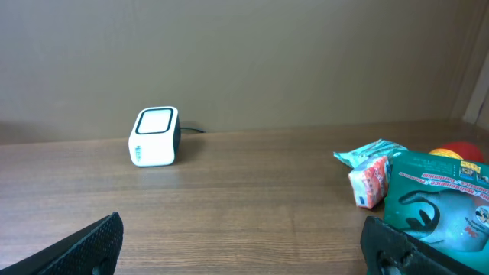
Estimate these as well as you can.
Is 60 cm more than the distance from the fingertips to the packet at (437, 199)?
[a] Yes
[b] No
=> a
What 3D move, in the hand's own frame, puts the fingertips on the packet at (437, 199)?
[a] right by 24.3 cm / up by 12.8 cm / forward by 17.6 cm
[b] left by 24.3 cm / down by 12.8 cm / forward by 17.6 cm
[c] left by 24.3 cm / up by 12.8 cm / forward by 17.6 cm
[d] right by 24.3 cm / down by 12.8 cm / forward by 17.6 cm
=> d
